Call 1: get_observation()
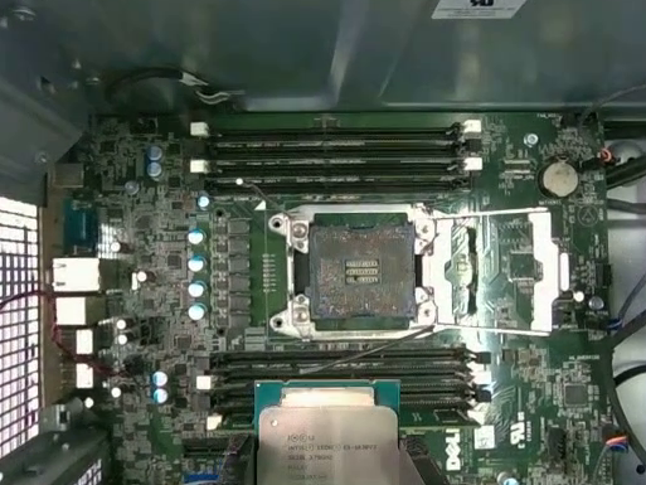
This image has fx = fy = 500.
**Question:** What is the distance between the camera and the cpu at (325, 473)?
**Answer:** Depth: 14.9 centimetres.

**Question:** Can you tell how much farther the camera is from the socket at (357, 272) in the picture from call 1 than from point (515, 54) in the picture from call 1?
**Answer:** About 5.7 centimetres further away.

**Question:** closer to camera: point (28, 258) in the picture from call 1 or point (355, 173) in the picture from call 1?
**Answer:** I'd say point (28, 258) in the picture from call 1.

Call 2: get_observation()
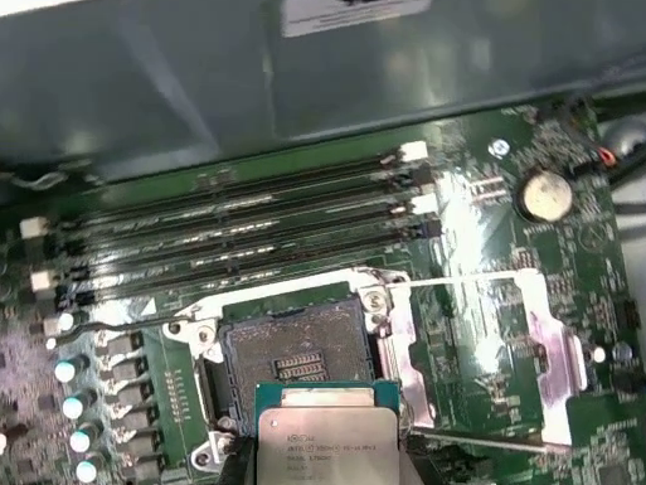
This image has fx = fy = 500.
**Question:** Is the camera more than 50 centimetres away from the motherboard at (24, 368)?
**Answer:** No.

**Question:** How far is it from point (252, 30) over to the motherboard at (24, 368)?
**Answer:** They're about 17.4 centimetres apart.

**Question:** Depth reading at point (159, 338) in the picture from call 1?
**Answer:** It's roughly 27.3 centimetres from the lens.

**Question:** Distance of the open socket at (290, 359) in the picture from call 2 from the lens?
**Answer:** 20.2 centimetres.

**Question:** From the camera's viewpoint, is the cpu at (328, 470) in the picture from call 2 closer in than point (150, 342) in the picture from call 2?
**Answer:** Yes.

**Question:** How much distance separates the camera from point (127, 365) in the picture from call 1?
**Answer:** Roughly 26.0 centimetres.

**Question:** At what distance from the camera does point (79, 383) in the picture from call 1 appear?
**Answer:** About 25.4 centimetres.

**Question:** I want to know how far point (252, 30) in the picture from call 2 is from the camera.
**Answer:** Its depth is about 9.9 centimetres.

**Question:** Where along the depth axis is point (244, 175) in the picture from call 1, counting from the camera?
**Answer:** I'd say 28.0 centimetres.

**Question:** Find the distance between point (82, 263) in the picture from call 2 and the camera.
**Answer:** Approximately 19.6 centimetres.

